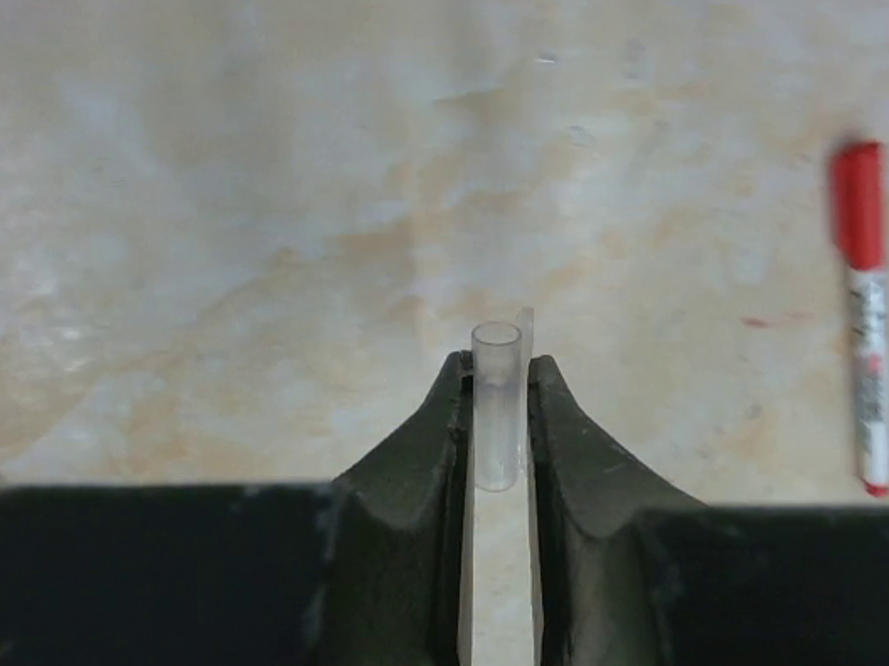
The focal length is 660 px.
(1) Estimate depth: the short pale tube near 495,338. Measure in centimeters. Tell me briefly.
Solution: The short pale tube near 495,338 appears at a camera distance of 14.7 cm.
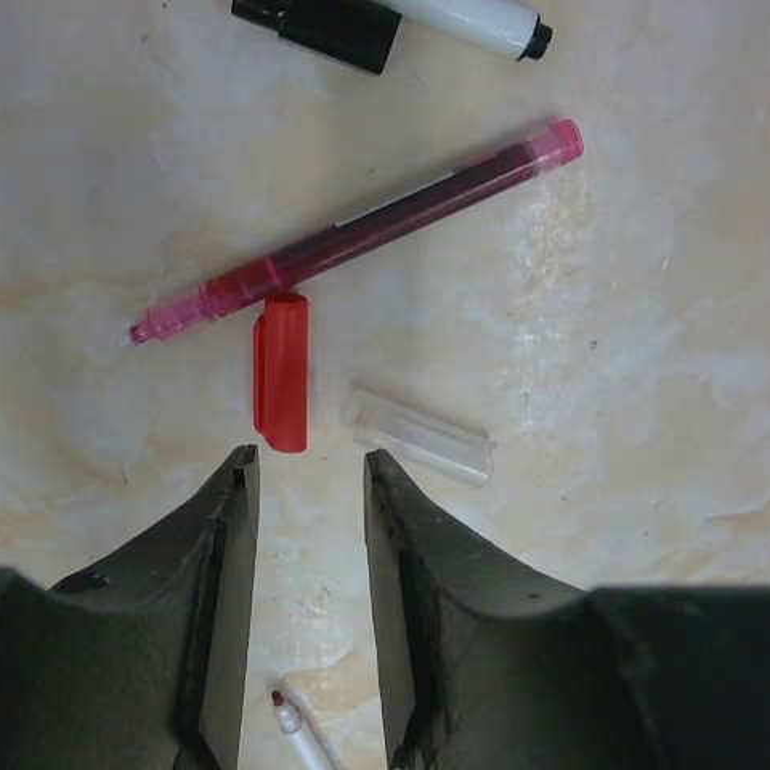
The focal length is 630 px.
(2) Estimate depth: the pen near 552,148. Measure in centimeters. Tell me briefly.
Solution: The pen near 552,148 appears at a camera distance of 14.4 cm.
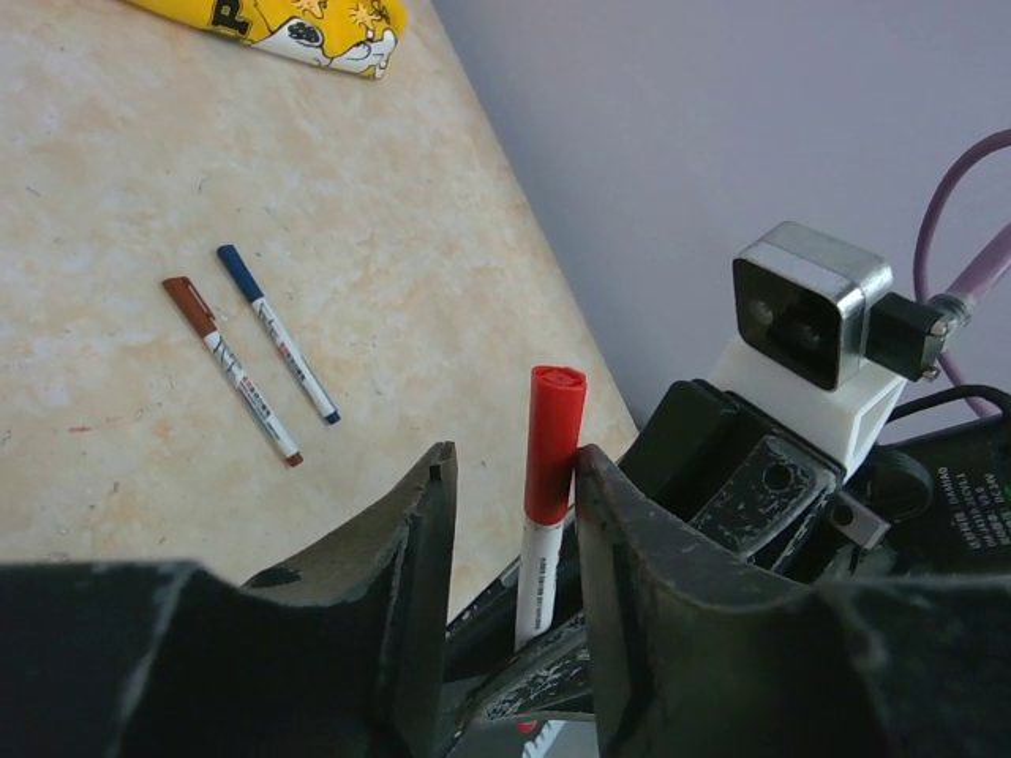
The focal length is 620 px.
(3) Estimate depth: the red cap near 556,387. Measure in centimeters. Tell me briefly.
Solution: The red cap near 556,387 appears at a camera distance of 12.9 cm.
